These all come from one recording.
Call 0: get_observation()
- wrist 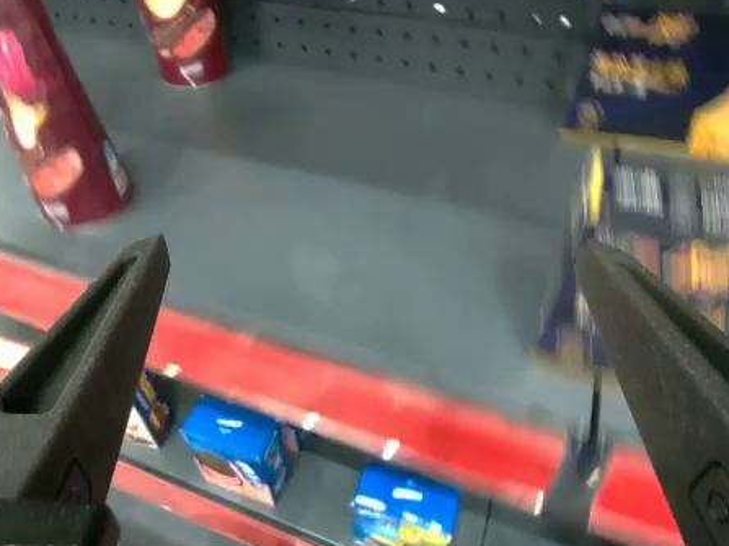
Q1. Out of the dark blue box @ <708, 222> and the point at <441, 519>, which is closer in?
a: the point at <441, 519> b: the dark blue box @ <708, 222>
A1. b: the dark blue box @ <708, 222>

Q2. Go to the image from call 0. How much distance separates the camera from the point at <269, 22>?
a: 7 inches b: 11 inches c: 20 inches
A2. c: 20 inches

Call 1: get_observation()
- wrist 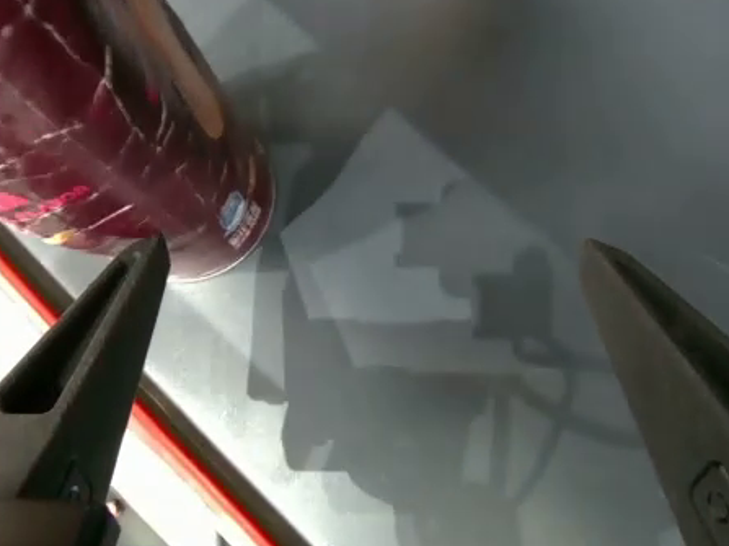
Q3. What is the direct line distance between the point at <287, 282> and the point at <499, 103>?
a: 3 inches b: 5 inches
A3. b: 5 inches

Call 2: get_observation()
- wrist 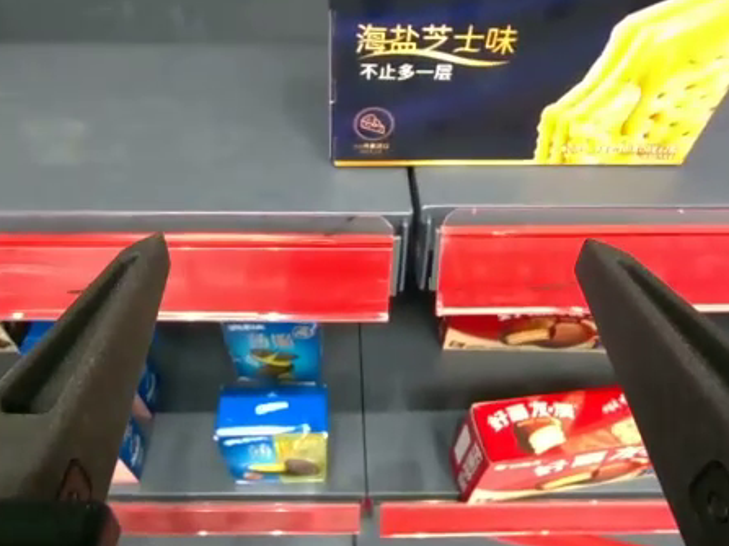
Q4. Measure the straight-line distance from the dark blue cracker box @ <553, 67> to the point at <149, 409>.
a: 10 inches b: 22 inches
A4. b: 22 inches

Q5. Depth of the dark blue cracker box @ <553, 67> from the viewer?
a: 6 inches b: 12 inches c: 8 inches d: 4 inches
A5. c: 8 inches

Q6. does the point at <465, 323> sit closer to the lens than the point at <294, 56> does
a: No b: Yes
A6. a: No

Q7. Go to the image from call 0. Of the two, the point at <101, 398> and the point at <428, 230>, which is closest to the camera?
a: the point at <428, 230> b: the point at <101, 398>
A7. b: the point at <101, 398>

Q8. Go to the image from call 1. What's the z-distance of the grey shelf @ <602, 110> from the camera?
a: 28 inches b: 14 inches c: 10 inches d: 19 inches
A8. c: 10 inches

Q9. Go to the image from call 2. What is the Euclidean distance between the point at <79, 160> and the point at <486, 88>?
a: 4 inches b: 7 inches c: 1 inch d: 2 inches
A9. b: 7 inches

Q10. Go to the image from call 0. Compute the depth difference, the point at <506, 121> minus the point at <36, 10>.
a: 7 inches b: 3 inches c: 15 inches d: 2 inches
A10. a: 7 inches

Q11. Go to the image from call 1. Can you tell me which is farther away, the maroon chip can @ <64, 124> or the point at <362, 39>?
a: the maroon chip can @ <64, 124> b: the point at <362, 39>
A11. b: the point at <362, 39>

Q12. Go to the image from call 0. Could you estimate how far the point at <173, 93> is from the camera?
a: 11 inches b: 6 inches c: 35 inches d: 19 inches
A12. d: 19 inches

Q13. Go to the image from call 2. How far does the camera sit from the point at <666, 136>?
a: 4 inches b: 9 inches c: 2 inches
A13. b: 9 inches

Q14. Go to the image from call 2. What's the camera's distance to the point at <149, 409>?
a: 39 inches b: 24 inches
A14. b: 24 inches

